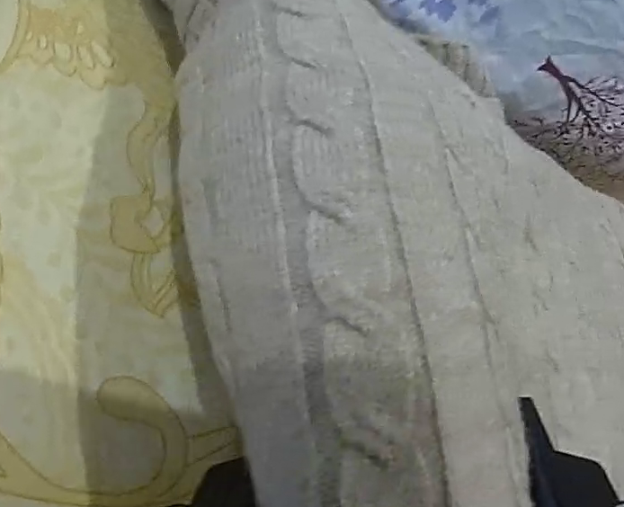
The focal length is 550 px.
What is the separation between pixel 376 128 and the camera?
0.357ft

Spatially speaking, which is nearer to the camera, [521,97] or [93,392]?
[93,392]

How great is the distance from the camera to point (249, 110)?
0.360ft

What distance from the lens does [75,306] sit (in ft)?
0.38

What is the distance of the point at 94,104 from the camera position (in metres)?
0.14

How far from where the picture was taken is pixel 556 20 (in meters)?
0.18

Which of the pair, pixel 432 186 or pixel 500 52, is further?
pixel 500 52

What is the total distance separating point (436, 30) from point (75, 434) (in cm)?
16.4

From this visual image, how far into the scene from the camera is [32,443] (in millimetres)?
99

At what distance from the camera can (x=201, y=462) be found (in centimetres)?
12.2

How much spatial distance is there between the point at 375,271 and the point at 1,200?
87 millimetres

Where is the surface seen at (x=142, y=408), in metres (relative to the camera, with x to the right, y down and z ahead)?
(-0.039, 0.034, 0.117)

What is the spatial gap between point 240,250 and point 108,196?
50 mm

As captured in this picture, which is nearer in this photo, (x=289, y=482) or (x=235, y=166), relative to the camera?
(x=289, y=482)

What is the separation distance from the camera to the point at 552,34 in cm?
18.8

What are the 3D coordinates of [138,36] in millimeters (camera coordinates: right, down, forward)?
(-55, -66, 156)

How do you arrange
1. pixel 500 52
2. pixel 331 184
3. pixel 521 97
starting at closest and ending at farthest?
pixel 331 184
pixel 500 52
pixel 521 97

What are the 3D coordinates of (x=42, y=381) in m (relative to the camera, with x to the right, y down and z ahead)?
(-0.058, 0.026, 0.105)

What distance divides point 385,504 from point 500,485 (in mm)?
20

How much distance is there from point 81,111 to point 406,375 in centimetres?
10.7

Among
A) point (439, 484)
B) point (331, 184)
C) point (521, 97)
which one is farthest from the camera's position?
point (521, 97)

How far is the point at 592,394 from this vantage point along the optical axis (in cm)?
15.6

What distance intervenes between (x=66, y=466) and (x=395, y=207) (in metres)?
0.09
